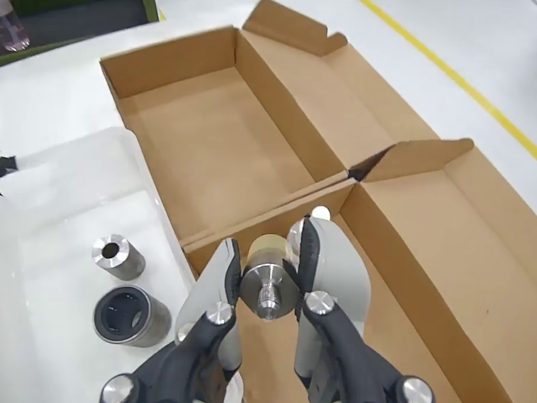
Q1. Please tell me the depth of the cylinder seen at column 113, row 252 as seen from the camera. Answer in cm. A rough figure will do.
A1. 29

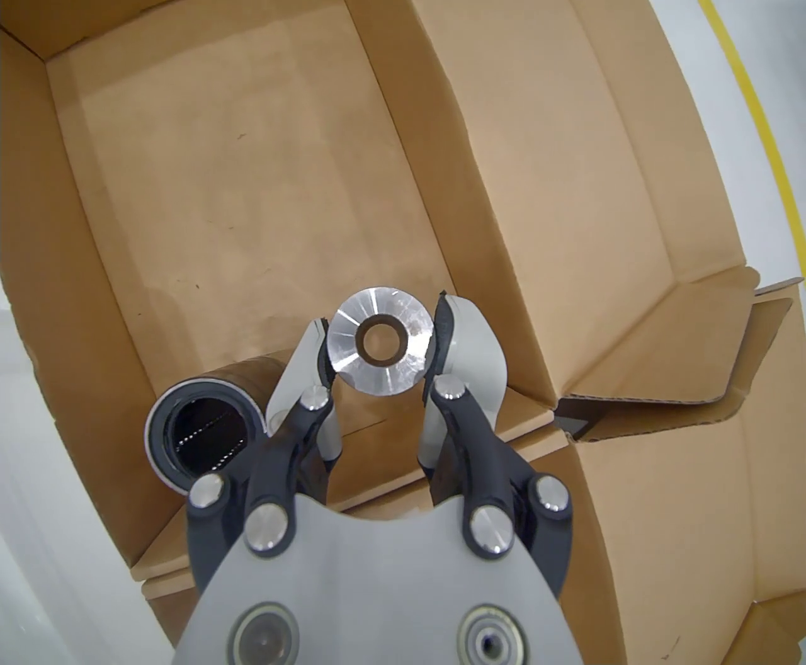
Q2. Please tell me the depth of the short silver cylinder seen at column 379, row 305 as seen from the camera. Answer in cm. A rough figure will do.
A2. 11

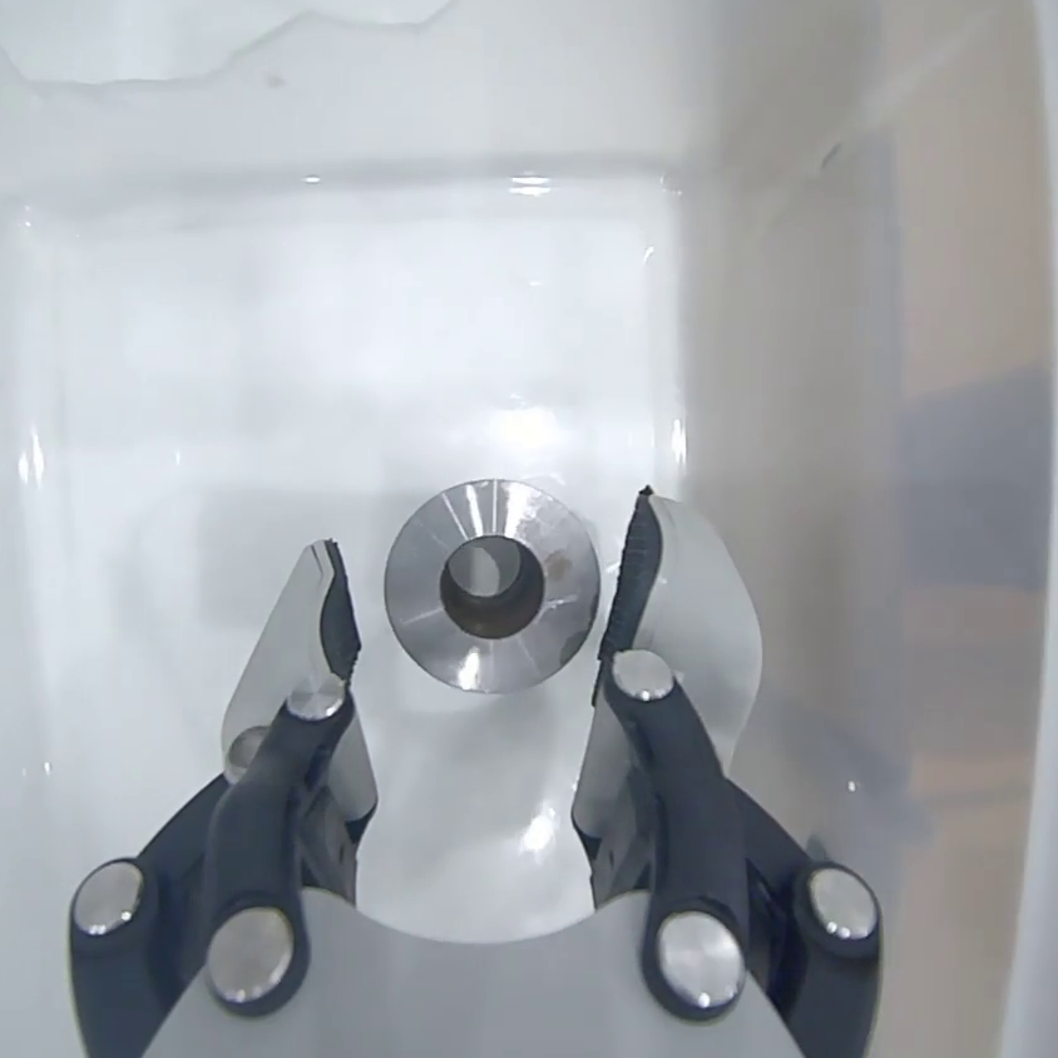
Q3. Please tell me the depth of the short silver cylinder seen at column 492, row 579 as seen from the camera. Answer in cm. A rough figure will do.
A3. 11

